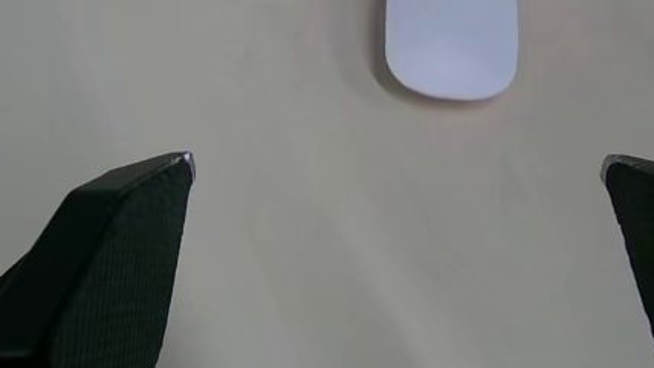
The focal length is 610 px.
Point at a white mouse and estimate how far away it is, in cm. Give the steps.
Position in the image: (453, 6)
Endpoints: (387, 12), (517, 12)
Span in the image = 517 − 387 = 130 px
Real span ≈ 5.7 cm
Depth = focal length × real span ÷ span in the image = 610 × 5.7 ÷ 130 = 26.7 cm
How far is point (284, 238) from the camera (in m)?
0.196
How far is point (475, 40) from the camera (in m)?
0.252
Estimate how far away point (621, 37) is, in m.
0.274
